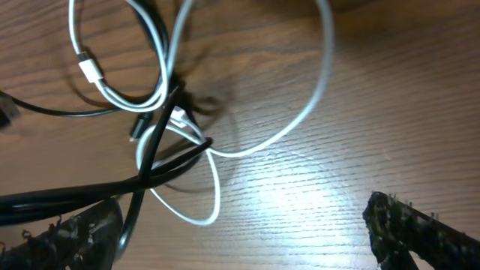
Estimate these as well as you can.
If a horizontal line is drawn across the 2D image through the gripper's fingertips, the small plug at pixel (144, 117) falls above it.
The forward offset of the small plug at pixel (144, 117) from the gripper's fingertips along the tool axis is 4.6 in.
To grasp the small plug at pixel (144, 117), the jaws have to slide left.
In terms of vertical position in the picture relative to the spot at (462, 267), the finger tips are further up.
